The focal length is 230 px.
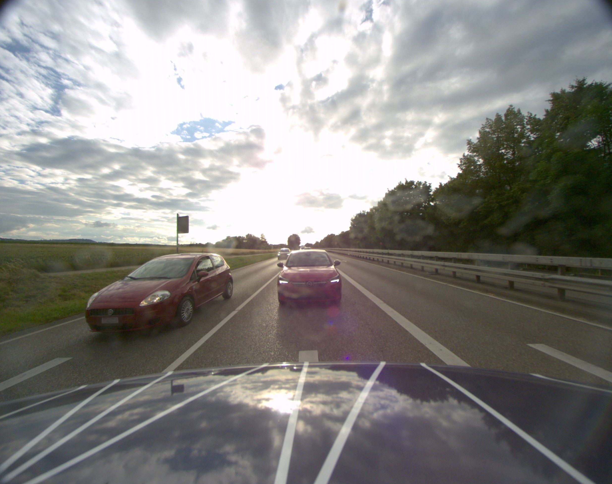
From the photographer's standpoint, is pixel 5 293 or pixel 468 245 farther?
pixel 468 245

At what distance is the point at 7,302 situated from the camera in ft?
24.0

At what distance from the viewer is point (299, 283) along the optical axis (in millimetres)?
5564

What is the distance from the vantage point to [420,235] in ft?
121

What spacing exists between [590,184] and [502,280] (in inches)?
482

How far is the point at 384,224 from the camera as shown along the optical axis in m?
43.3

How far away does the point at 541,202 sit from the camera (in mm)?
15796

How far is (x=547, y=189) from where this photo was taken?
52.3 ft

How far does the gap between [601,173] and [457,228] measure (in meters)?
14.3

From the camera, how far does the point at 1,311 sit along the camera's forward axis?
685cm

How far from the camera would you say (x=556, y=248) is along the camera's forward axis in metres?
16.2

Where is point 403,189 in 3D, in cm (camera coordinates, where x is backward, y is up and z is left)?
(-4049, 915, -1724)

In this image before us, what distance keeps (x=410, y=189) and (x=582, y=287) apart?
40.1 meters

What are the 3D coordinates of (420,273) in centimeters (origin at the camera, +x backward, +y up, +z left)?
(-1173, -167, -593)

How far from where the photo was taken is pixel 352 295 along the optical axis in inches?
296

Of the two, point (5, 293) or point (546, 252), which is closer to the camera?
point (5, 293)

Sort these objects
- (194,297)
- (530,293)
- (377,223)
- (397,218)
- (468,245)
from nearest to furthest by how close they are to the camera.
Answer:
(194,297) → (530,293) → (468,245) → (397,218) → (377,223)

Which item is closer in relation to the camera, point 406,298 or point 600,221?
point 406,298

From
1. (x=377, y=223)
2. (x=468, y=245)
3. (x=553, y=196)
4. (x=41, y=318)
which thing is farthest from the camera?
(x=377, y=223)

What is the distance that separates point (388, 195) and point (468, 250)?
19.4m

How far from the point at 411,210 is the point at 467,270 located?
31.6 metres

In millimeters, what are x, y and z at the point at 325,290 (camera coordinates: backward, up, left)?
(-5502, -1187, -478)

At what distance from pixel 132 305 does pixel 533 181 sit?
23978mm
